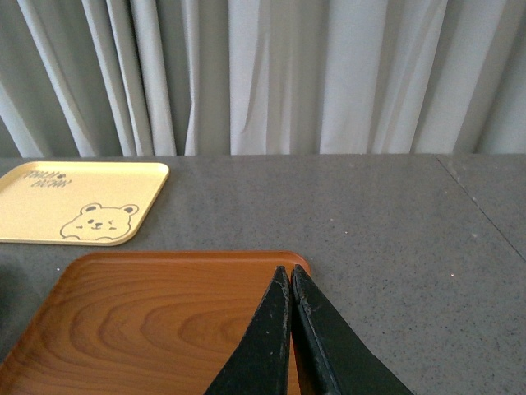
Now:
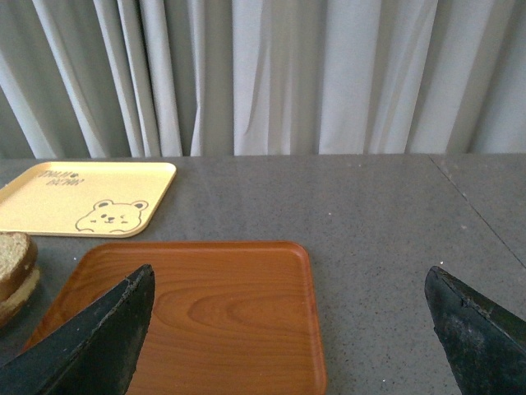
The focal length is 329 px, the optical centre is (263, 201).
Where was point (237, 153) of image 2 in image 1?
[233, 152]
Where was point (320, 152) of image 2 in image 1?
[322, 152]
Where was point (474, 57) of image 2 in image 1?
[486, 52]
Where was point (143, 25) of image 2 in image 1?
[132, 17]
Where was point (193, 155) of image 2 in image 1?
[187, 154]
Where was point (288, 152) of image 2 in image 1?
[287, 152]
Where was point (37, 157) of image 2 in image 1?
[23, 156]
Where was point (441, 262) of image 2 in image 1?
[452, 275]
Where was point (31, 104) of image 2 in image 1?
[15, 100]
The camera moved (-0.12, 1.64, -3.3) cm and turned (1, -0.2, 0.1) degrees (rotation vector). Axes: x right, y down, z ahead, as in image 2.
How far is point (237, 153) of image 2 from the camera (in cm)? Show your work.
Match in image 1: (233, 152)
Lens distortion: small
With the camera's turn undone = (233, 152) rotated by (-1, 0.2, -0.1) degrees = (234, 158)
Disparity in y = 158 - 153 = 5 px, too small to triangulate
Depth by eye ≈ 70.5 cm
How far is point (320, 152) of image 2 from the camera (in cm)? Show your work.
Match in image 1: (322, 152)
Lens distortion: small
With the camera's turn undone = (322, 152) rotated by (-1, 0.2, -0.1) degrees = (323, 158)
Disparity in y = 158 - 152 = 6 px, too small to triangulate
Depth by eye ≈ 70.2 cm
